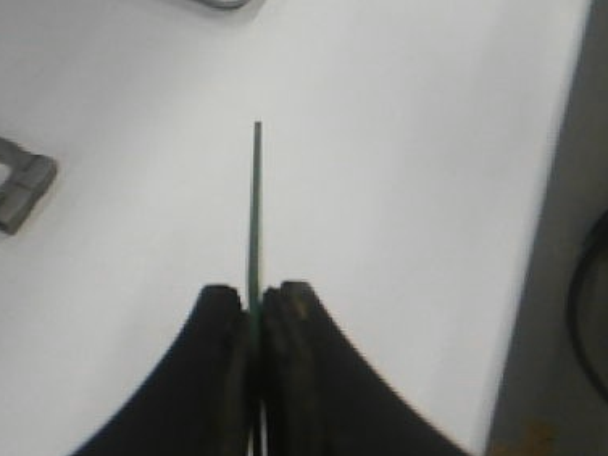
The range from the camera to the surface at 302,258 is 14.2 in.
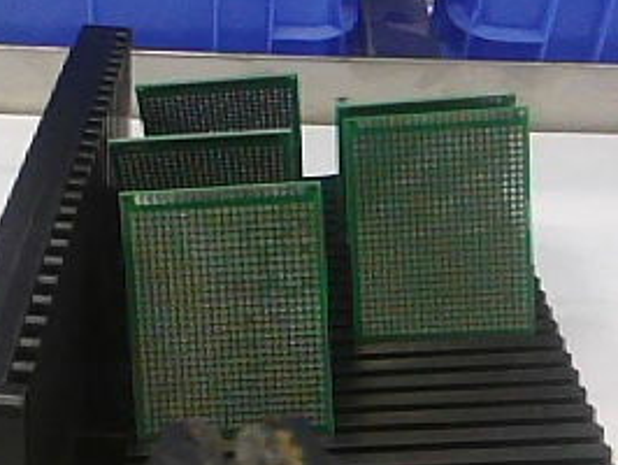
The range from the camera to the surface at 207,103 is 16.4 in.
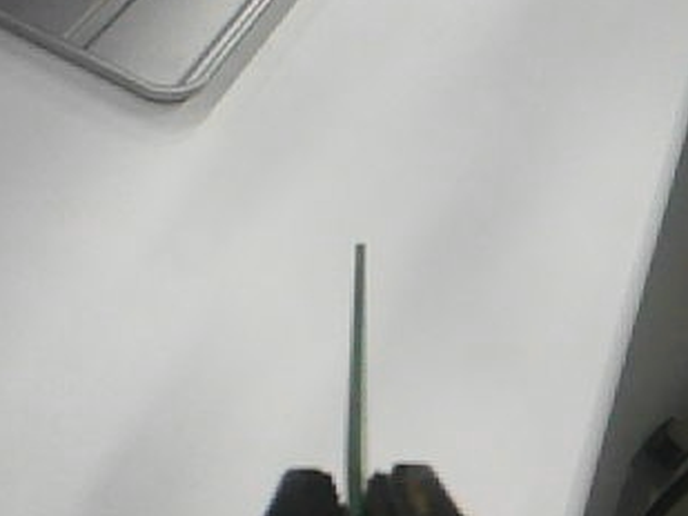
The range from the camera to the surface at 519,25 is 19.5 in.
